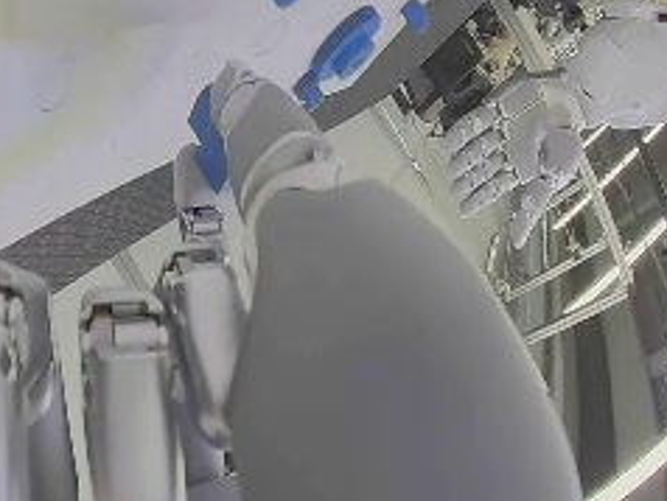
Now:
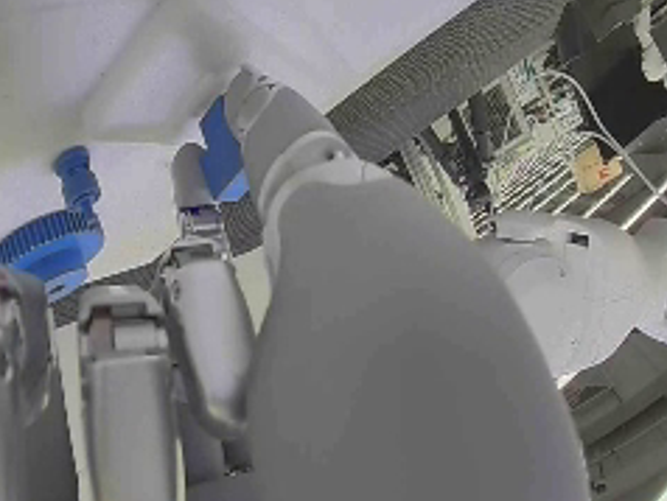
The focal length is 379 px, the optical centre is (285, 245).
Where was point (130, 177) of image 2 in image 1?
out of view
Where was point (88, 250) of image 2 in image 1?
[367, 36]
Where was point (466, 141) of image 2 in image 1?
out of view
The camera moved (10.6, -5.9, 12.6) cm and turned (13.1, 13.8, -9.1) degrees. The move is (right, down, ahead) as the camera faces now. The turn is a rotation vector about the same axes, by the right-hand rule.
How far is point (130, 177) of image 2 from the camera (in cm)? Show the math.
Match in image 1: out of view, so can't triangulate
Depth by eye ≈ 17.3 cm
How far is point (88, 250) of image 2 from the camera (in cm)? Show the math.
Match in image 1: (367, 36)
Lens distortion: too large to triangulate
Depth by eye ≈ 17.4 cm
